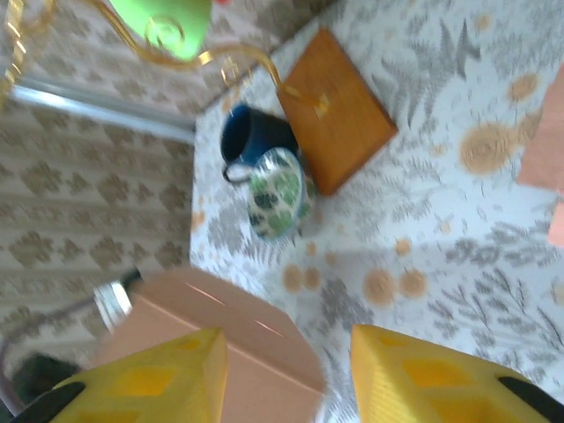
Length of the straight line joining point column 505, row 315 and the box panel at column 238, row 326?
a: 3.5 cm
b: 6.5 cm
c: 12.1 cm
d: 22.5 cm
d: 22.5 cm
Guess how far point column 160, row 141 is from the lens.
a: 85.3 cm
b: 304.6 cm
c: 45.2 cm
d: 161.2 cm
a: 85.3 cm
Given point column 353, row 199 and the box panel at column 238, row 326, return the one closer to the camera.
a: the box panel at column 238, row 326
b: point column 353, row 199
a: the box panel at column 238, row 326
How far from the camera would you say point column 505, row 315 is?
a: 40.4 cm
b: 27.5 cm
b: 27.5 cm
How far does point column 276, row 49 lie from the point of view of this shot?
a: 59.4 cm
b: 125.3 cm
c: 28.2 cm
a: 59.4 cm
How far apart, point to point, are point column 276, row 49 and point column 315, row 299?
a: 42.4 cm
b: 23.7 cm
a: 42.4 cm
